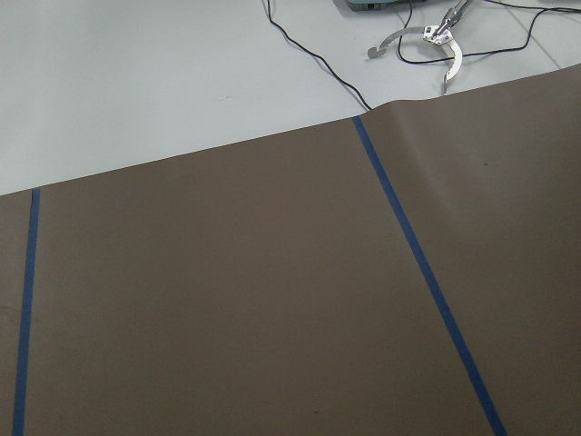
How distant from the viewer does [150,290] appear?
43.3cm

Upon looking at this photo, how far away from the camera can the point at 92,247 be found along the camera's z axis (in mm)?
462

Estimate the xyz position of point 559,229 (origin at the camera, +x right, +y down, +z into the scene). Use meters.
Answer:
(0.281, 0.009, 0.441)

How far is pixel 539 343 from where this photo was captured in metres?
0.383

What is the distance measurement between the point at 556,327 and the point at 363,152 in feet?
0.881

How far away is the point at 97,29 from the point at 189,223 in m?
0.595

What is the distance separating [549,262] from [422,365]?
0.564 ft

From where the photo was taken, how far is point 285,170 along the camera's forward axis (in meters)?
0.501

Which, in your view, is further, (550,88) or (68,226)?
(550,88)

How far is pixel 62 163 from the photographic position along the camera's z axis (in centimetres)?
66.5

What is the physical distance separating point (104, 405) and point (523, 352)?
1.240 ft

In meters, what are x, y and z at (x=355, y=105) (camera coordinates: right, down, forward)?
(0.105, -0.188, 0.691)

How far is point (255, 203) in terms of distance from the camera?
479mm

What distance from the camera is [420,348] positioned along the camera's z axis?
38.8 centimetres

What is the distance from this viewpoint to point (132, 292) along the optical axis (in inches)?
17.03

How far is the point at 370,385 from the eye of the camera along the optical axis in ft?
1.226

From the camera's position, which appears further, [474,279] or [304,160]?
[304,160]

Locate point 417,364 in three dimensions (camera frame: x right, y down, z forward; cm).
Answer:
(11.4, 13.0, 38.0)

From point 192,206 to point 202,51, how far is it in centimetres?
42.8

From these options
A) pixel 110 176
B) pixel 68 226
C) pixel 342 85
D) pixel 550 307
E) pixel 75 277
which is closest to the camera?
pixel 550 307

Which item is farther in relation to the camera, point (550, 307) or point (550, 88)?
point (550, 88)

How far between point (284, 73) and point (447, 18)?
30.7 cm

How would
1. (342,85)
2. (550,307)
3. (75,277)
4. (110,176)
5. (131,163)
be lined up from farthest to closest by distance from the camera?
(342,85)
(131,163)
(110,176)
(75,277)
(550,307)
